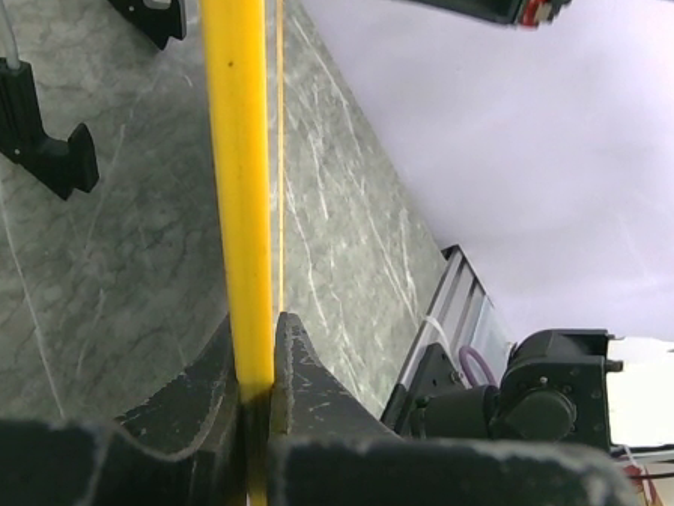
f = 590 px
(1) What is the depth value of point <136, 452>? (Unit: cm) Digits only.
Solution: 4.0
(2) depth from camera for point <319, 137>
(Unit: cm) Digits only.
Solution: 52.7
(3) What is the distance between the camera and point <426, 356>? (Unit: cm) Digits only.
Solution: 53.0
